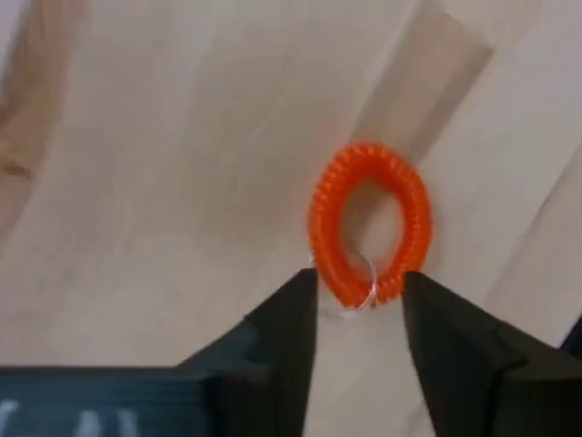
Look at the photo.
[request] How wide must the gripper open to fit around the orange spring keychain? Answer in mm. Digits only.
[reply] 44
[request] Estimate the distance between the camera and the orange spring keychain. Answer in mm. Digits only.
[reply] 130
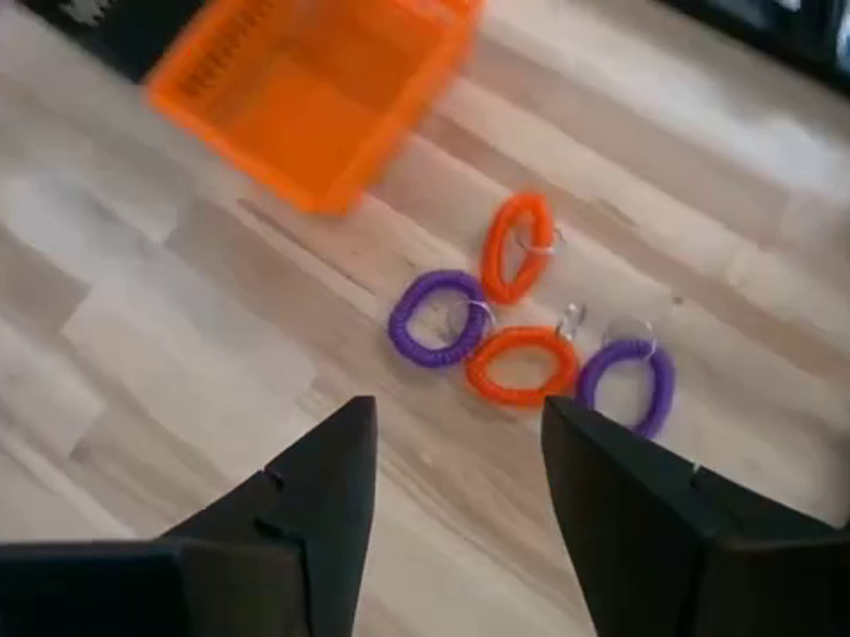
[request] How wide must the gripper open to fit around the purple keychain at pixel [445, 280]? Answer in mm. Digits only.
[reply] 48
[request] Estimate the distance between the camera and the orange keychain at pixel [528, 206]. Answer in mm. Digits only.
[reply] 312
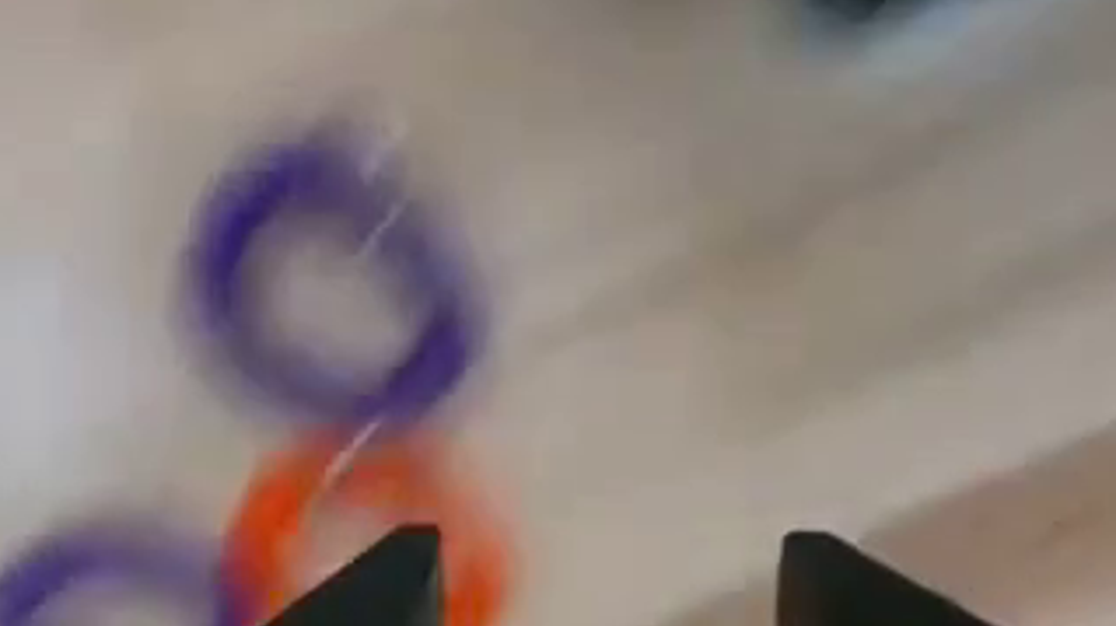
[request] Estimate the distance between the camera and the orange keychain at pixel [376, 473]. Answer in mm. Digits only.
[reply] 227
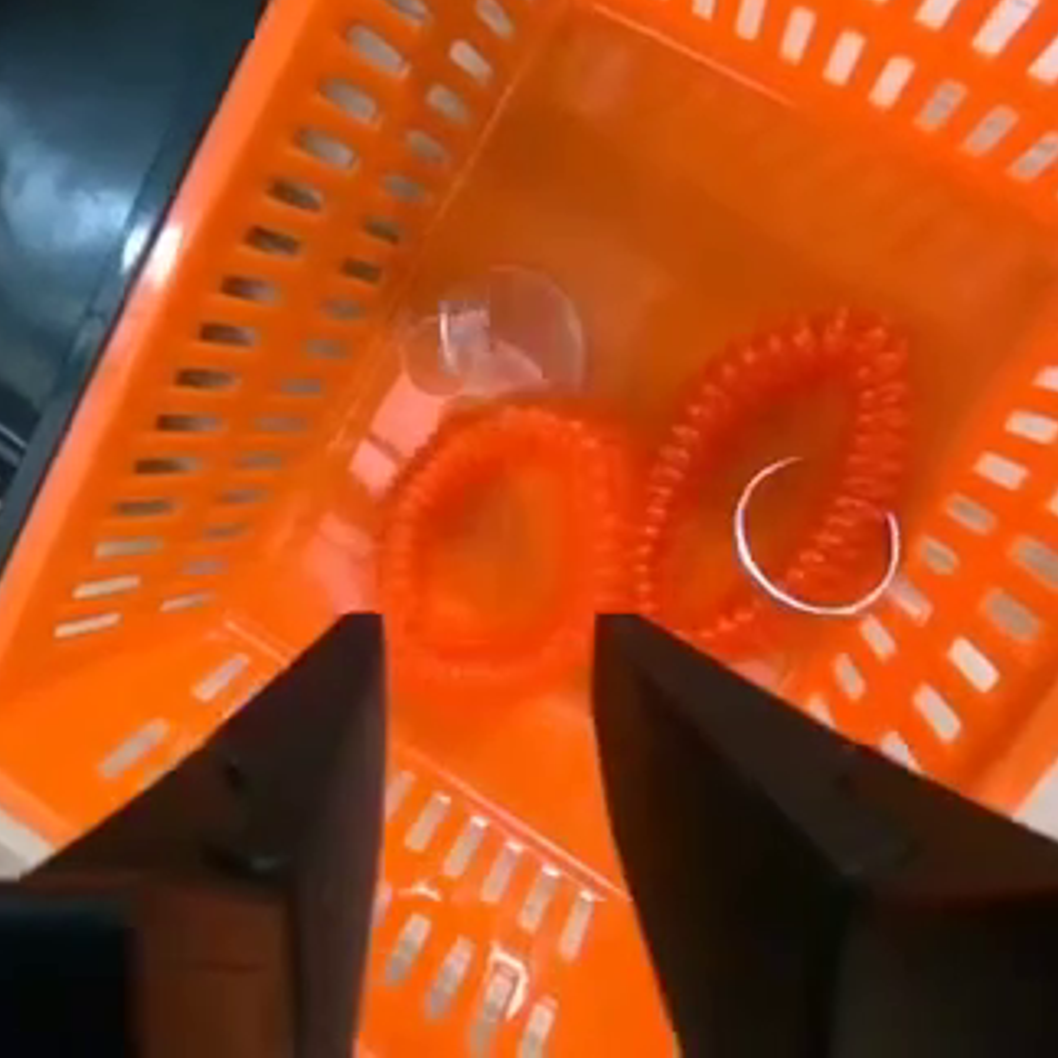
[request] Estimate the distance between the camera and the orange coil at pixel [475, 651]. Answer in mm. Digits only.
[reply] 177
